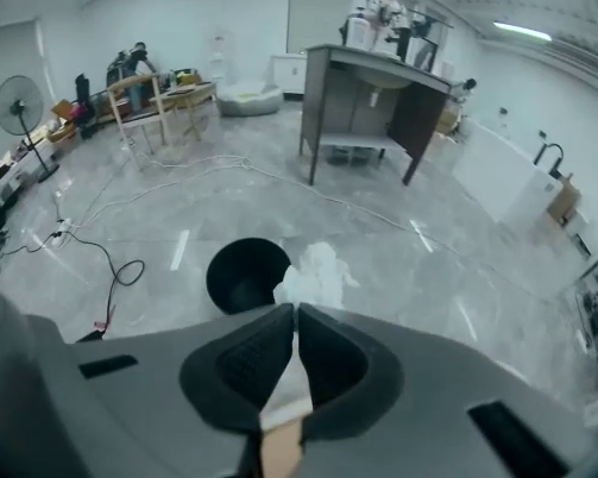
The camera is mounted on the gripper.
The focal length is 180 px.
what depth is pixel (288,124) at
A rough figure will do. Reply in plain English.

Pixel (288,124) is at a depth of 1.75 meters.

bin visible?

Yes

